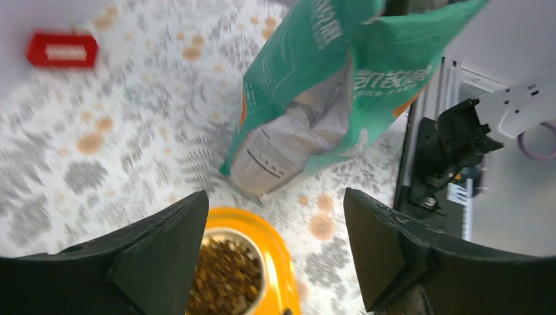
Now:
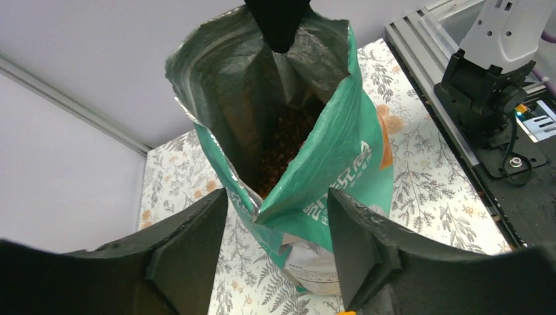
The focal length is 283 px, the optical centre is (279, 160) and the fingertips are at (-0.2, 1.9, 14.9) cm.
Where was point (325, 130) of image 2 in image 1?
[446, 18]
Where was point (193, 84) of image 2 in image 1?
out of view
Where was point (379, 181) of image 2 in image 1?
[385, 119]
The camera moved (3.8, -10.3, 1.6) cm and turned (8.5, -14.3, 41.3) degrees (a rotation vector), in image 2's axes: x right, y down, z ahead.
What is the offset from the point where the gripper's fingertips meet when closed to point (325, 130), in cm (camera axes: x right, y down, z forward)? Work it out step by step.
In image 1: (446, 18)
Lens distortion: small
Corrected for the turn = (446, 18) rotated by (-8.5, 14.3, -41.3) degrees = (392, -50)
Parallax in y = -50 - 130 = -180 px
Pixels from centre = -50 - 160 = -210 px
Depth = (focal length * move down - pixels from centre * move ahead) / parallax = (283 * (-10.3) - (-210) * 1.6) / (-180) = (-2914.9 - (-336)) / (-180) = -2578.9 / (-180) = 14.3 cm
Right of the camera = (x - centre x) * depth / focal length = (325 - 279) * 14.3 / 283 = 2.3 cm
Down from the camera = (y - centre y) * depth / focal length = (130 - 160) * 14.3 / 283 = -1.5 cm
From the fingertips = (right, down, depth) - fingertips = (2.3, -1.5, 14.3) - (-0.2, 1.9, 14.9) = (2.5, -3.4, -0.6) cm
Is that point where the fingertips would close? no
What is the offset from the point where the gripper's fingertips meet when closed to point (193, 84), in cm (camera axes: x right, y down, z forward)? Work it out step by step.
In image 1: out of view, so can't triangulate
Estimated depth: about 18.3 cm
Right of the camera = (x - centre x) * depth / focal length = (193 - 279) * 18.3 / 283 = -5.6 cm
Down from the camera = (y - centre y) * depth / focal length = (84 - 160) * 18.3 / 283 = -4.9 cm
From the fingertips = (right, down, depth) - fingertips = (-5.6, -4.9, 18.3) - (-0.2, 1.9, 14.9) = (-5.4, -6.8, 3.4) cm
Is that point where the fingertips would close? no
